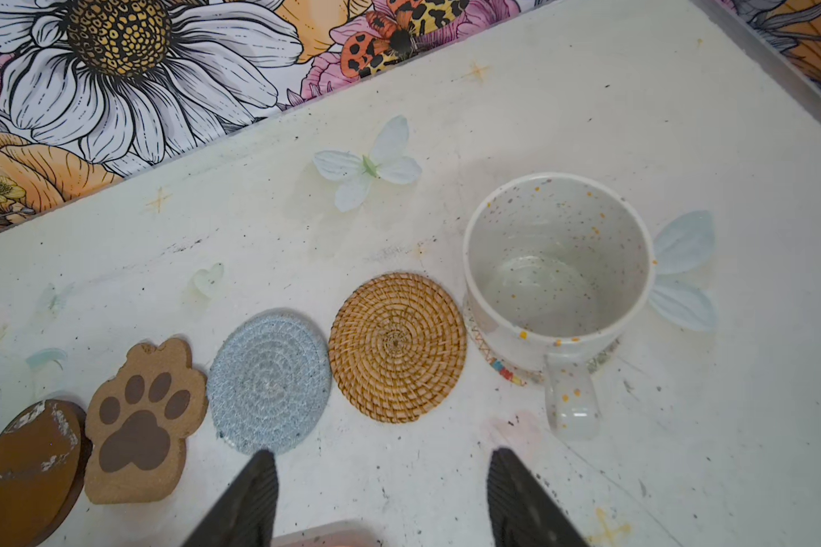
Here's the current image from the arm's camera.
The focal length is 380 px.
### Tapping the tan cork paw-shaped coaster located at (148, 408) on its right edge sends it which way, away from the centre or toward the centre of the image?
away from the centre

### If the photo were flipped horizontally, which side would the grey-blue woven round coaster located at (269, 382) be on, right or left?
right

